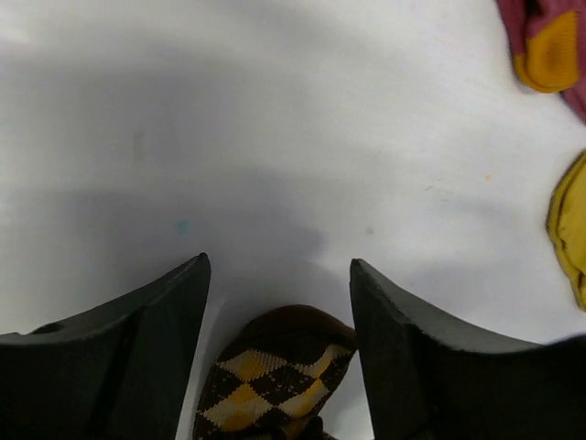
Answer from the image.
<question>Which is closer: point column 240, row 238, point column 565, row 76?</question>
<answer>Point column 240, row 238</answer>
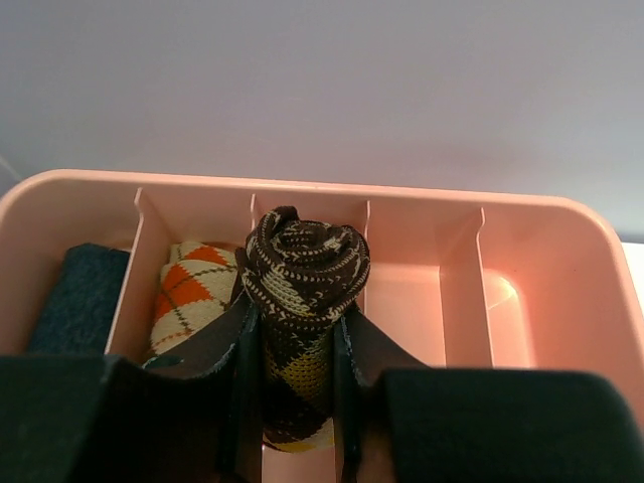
<question>Which is closer: point column 445, row 147, point column 417, row 96?</question>
<answer>Point column 417, row 96</answer>
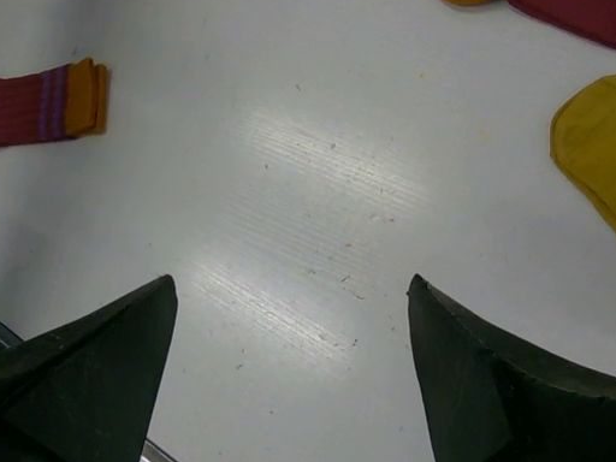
<question>Which is closer: point column 67, row 231, point column 415, row 17?</question>
<answer>Point column 415, row 17</answer>
